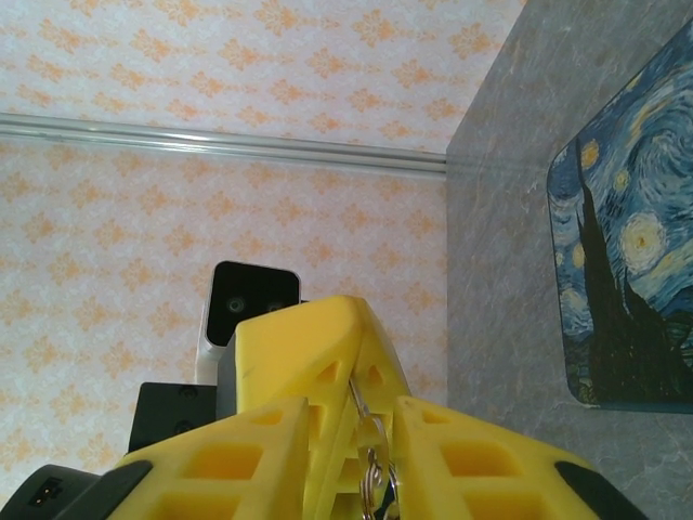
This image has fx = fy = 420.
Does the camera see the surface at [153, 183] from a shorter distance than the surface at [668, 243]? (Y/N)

N.

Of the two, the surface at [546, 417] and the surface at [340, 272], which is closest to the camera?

The surface at [546, 417].

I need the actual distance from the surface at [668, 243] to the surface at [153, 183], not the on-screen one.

31.6 in.

